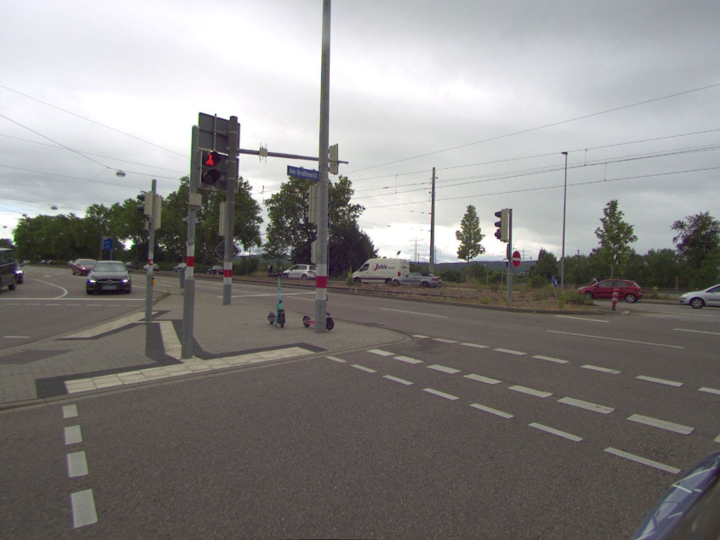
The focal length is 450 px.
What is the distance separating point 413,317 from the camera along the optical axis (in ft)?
41.9

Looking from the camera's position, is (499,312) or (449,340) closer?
(449,340)

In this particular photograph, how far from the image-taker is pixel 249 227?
71.1 meters

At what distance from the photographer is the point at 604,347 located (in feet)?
28.1

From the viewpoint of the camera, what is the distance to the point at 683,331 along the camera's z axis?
1119 centimetres

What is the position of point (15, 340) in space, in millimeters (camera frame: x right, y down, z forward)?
(-6829, 1352, 8398)

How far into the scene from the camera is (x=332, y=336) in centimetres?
893

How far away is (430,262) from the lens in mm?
48396

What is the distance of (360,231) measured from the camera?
5683cm

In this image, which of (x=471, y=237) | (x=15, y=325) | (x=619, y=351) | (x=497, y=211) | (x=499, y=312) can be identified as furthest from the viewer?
(x=471, y=237)

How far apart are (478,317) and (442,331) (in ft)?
11.6

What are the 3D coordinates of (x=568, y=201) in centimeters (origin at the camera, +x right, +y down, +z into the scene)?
(1835, -585, 4103)

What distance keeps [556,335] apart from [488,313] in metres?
3.92

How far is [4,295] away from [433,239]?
3831 cm

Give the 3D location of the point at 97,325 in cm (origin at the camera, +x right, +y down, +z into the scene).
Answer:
(-643, 130, 1052)

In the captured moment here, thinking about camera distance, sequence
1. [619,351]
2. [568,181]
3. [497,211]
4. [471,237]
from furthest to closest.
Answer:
1. [471,237]
2. [568,181]
3. [497,211]
4. [619,351]

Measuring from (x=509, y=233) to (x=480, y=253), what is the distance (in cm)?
3046

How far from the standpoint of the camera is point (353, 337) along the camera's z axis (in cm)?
885

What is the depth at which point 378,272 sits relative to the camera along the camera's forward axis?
43001 millimetres

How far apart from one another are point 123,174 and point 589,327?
114 feet

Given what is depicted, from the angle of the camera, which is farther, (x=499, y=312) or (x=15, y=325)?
(x=499, y=312)

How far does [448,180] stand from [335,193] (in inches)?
1324

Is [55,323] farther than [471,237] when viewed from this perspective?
No
